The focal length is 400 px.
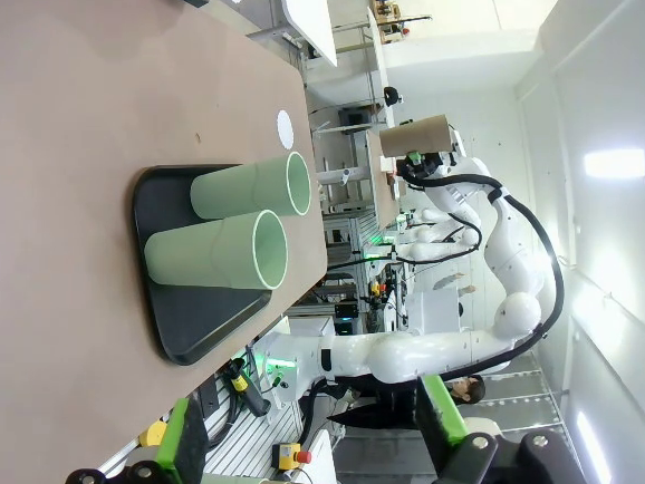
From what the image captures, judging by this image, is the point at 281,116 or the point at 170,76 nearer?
the point at 170,76

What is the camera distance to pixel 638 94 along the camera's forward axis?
231.2 centimetres

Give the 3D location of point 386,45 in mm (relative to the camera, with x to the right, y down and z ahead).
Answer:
(737, -2227, 4187)

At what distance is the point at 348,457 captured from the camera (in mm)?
3177

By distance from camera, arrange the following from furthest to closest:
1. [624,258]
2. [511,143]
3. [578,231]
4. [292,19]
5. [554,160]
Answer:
[511,143]
[554,160]
[578,231]
[624,258]
[292,19]

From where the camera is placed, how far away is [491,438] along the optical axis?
94 mm

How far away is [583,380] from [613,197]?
6.126 ft

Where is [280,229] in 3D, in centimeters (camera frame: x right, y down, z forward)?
(-4.9, -1.5, 47.1)

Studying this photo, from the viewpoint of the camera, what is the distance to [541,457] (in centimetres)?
8.2

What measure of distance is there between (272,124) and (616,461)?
12.406 feet

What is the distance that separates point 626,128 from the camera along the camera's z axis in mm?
2578

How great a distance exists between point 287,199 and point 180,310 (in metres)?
0.21

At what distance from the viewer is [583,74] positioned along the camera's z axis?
3.16m

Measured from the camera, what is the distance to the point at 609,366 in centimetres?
291.9

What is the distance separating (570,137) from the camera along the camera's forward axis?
3613 millimetres

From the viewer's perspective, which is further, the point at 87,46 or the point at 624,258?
the point at 624,258

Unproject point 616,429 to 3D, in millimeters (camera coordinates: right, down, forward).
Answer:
(2587, 1625, 2597)

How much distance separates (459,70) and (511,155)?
1239 mm

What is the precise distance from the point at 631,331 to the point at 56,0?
3.75 metres

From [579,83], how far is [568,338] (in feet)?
8.77

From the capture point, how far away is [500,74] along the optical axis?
4.29m

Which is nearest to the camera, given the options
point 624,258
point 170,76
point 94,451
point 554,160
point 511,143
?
point 94,451

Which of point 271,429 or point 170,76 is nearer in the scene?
point 170,76
